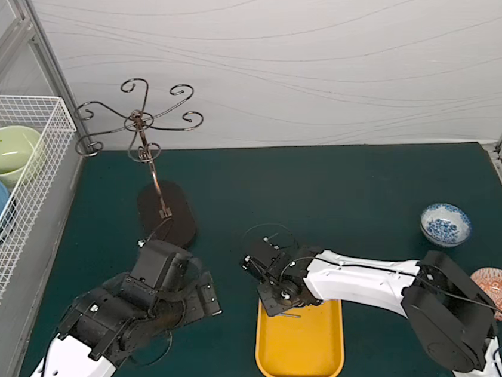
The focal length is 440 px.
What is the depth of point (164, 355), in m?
0.622
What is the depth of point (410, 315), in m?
0.516
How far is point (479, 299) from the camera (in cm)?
55.3
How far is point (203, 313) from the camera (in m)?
0.658
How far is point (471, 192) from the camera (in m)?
1.150
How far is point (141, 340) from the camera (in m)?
0.514
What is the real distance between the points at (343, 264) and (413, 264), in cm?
10.5
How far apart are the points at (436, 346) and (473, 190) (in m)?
0.721
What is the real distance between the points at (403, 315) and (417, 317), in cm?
1.8
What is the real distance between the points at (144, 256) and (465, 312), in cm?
41.4
